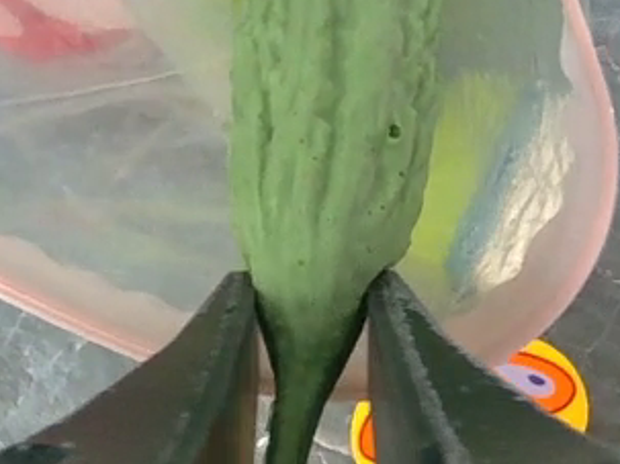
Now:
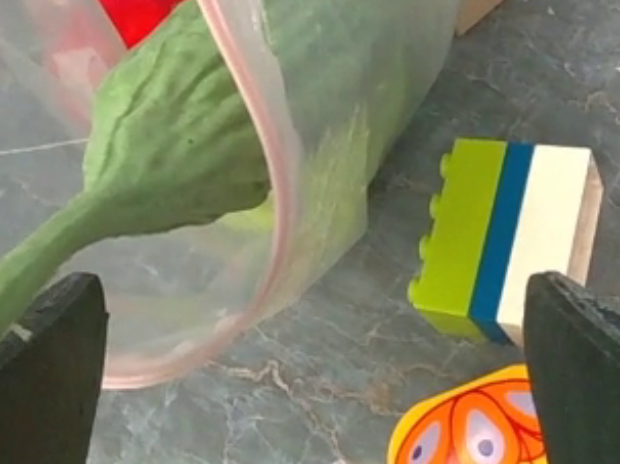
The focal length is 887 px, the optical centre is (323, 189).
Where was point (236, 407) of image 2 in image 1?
hidden
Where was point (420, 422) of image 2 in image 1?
hidden
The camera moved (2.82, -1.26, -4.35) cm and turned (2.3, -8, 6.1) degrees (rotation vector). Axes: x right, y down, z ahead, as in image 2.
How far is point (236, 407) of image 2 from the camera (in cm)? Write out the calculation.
Match in image 1: hidden, so can't triangulate
Depth ≈ 34.2 cm
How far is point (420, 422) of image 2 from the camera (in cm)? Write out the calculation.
Match in image 1: hidden, so can't triangulate
Depth ≈ 27.8 cm
